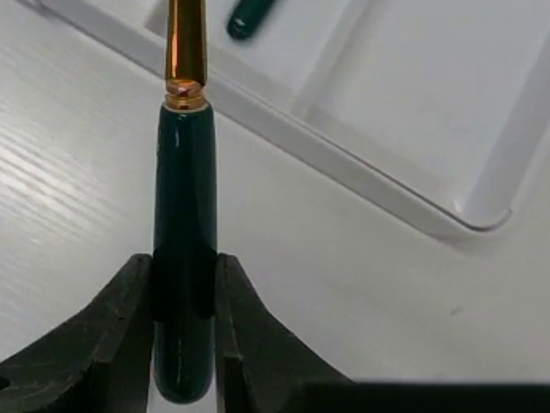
point 493,209 distance from viewpoint (cm): 30.5
depth to point 302,284 (cm): 31.3
point 75,260 z distance from camera (cm): 28.8
